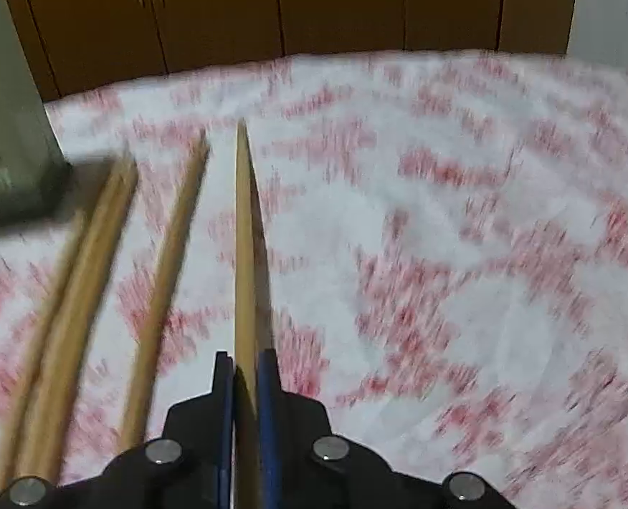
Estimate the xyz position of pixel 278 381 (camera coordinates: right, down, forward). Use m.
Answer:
(-0.008, 0.031, 0.105)

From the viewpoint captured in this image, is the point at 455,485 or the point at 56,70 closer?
the point at 455,485

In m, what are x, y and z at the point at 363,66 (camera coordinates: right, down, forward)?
(0.044, -0.149, 0.330)

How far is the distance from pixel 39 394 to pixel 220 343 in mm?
74

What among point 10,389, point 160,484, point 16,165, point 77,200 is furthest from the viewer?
point 77,200

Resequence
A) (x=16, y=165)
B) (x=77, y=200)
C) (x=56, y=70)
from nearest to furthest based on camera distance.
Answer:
(x=16, y=165), (x=77, y=200), (x=56, y=70)

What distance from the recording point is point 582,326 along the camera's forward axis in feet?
0.526

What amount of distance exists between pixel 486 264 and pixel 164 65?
134.4 centimetres

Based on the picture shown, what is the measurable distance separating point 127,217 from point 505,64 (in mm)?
343

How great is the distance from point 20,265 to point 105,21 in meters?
1.248

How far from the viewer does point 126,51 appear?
1.183m

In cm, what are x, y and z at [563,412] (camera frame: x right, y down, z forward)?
(9.4, 5.6, 13.5)

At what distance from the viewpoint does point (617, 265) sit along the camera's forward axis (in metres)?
0.183

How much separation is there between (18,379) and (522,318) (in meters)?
0.205

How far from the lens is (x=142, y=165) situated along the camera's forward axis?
240mm

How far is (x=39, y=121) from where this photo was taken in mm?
202

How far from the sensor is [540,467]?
4.82 inches

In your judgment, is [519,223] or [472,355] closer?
[472,355]

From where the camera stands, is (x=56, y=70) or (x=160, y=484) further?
(x=56, y=70)

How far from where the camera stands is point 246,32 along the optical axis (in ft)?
4.070

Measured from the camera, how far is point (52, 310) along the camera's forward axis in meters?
0.166

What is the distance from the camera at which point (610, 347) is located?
5.99 inches

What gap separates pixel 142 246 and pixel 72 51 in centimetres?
131.3
